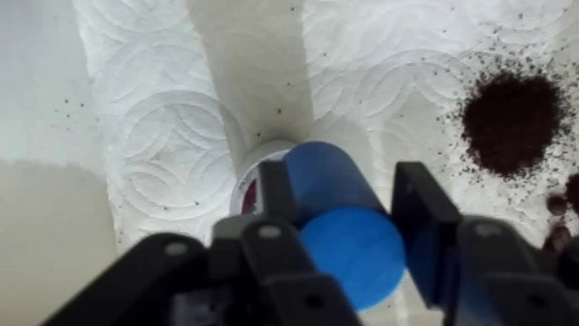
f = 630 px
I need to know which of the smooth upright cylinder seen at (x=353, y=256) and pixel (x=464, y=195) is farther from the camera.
pixel (x=464, y=195)
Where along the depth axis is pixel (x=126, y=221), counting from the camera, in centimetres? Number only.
27.2
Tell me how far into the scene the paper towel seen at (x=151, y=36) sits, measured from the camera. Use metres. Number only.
0.256
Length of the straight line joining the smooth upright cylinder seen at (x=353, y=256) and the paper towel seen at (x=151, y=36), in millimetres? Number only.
143
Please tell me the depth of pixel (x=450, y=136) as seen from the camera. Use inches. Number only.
11.3
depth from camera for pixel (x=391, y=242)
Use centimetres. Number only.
15.9
